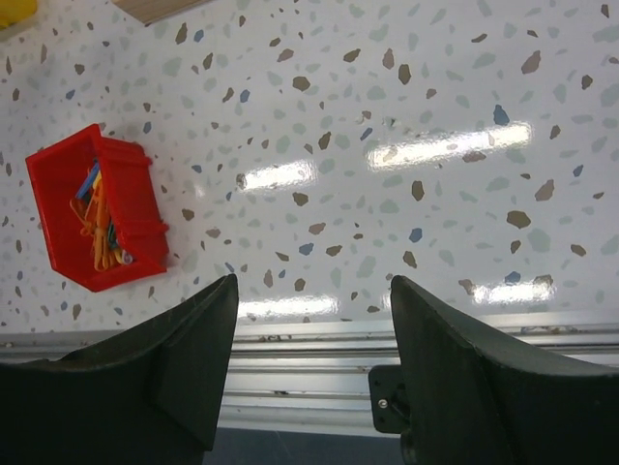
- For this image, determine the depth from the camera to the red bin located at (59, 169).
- Looks like 48.0 centimetres.
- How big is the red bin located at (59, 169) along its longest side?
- 18.8 centimetres, roughly.
